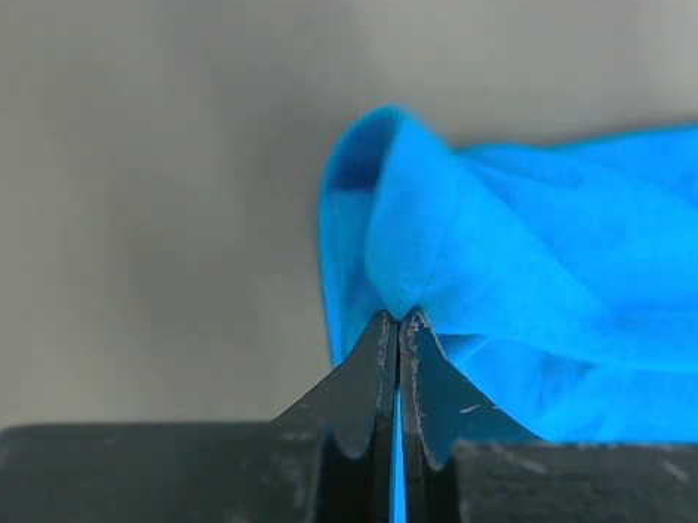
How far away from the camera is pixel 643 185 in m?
0.20

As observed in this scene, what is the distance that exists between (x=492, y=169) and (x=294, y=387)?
0.11m

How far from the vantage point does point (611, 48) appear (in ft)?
0.67

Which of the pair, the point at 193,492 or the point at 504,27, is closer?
the point at 193,492

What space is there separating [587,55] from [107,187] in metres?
0.18

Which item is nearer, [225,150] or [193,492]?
[193,492]

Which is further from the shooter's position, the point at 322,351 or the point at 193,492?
the point at 322,351

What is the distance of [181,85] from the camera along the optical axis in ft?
0.67

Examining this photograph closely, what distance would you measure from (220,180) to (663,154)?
0.16 m

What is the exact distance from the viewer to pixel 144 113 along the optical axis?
20.5cm

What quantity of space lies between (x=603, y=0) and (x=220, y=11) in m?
0.14

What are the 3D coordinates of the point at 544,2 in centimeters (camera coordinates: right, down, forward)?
(7.1, -9.4, 20.2)

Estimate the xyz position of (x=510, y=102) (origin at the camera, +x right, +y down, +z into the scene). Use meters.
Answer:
(0.059, -0.058, 0.206)

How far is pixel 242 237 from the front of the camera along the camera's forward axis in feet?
0.69

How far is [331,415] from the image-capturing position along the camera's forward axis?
0.270 ft

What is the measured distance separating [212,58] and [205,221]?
5.7cm

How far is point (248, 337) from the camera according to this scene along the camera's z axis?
215 millimetres

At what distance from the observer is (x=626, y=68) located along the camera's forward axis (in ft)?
0.68

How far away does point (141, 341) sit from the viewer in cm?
21.4

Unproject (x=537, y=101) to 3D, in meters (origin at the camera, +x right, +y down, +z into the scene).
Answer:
(0.069, -0.059, 0.207)

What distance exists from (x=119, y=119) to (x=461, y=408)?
6.68 inches
